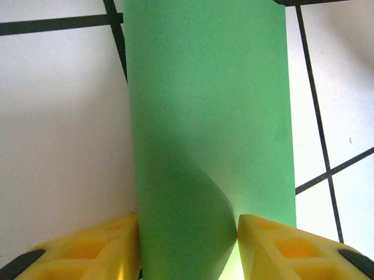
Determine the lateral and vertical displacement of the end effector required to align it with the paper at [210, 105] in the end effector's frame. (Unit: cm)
1 cm to the right, 4 cm up
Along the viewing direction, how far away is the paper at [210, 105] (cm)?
10 cm
